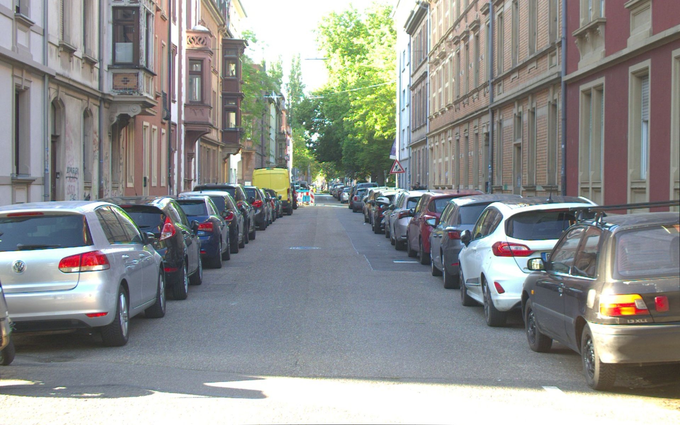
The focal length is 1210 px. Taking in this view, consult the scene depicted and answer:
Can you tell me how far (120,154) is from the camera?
35.4m

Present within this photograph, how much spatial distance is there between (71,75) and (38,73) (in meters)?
2.60

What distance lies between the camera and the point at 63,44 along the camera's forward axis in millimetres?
28343

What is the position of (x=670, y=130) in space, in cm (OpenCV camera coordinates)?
(569, -132, 2073)

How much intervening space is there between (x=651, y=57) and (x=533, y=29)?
13172 mm

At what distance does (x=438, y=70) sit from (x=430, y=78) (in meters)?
4.92

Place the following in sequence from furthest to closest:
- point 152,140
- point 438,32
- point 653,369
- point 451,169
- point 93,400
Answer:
point 438,32 > point 451,169 > point 152,140 > point 653,369 > point 93,400

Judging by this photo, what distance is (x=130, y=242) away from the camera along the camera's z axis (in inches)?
505

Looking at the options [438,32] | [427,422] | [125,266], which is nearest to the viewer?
[427,422]

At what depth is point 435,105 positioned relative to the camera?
6740 centimetres

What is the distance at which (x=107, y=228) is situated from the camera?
39.2ft

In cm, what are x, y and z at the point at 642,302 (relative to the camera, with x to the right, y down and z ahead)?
(231, 71, 919)

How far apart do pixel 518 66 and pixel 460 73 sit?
16878 mm

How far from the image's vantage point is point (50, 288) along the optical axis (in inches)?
454

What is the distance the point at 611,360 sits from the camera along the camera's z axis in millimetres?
9378

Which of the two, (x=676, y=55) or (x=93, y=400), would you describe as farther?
(x=676, y=55)

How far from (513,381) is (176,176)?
130 feet

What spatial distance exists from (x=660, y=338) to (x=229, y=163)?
65046 millimetres

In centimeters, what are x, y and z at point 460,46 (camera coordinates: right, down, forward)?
(547, -712, 5390)

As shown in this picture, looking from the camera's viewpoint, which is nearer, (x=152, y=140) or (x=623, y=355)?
(x=623, y=355)

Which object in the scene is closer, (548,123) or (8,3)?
(8,3)

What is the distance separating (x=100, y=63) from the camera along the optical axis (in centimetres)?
3294

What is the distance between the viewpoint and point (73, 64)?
96.2 ft
